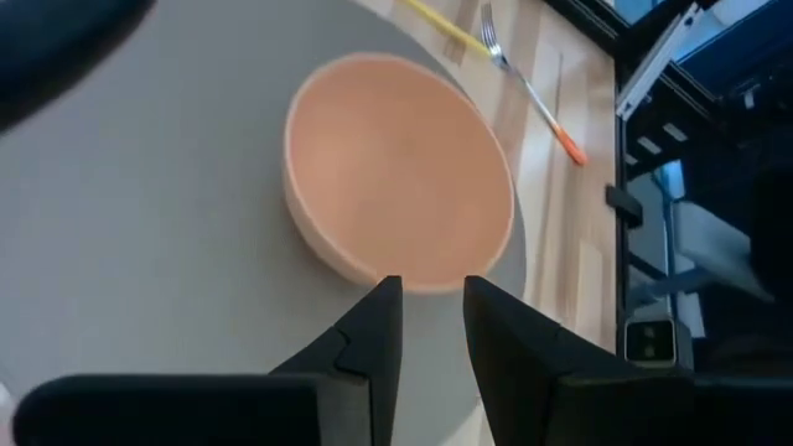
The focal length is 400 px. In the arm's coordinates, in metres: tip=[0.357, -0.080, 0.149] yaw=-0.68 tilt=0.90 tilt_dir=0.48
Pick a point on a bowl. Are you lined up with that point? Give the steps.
Bowl: pixel (397, 161)
Spot straight below the gripper: (299, 364)
Offset right in the picture ≈ 0.049 m
Offset up in the picture ≈ 0.141 m
Picture right, in the arm's axes = (cos(yaw), sin(yaw)) = (cos(-0.68), sin(-0.68)) = (0.778, -0.629)
Picture up, in the arm's axes = (-sin(yaw), cos(yaw)) = (0.629, 0.778)
Move = offset right × picture right + offset up × picture up = 0.049 × (0.778, -0.629) + 0.141 × (0.629, 0.778) = (0.127, 0.079) m
New position = tip + move = (0.357, -0.080) + (0.127, 0.079) = (0.484, -0.001) m
Distance to move = √(0.127² + 0.079²) = 0.150 m
Lined up (within 0.02 m)? 0.150 ≥ 0.02, so no
